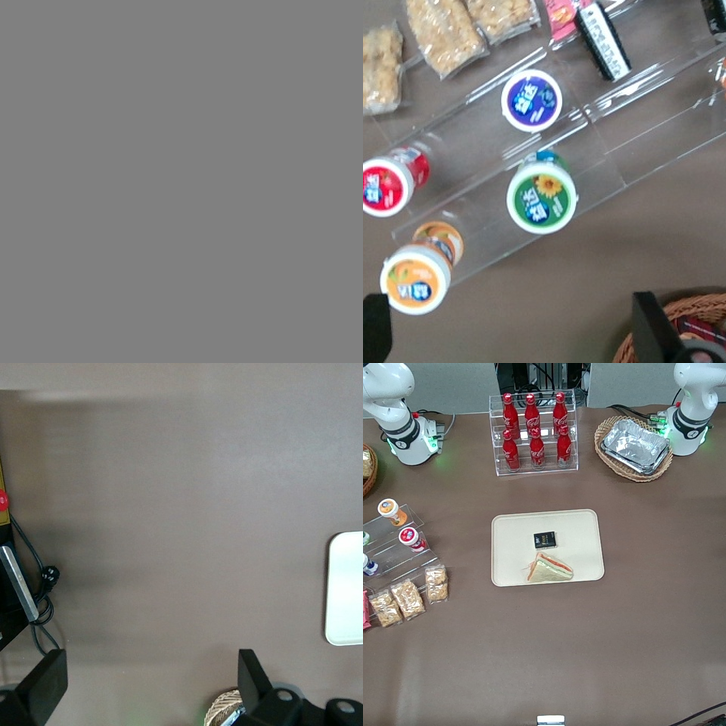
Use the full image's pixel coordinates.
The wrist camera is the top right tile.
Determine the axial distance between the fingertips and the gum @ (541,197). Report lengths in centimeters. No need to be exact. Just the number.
17
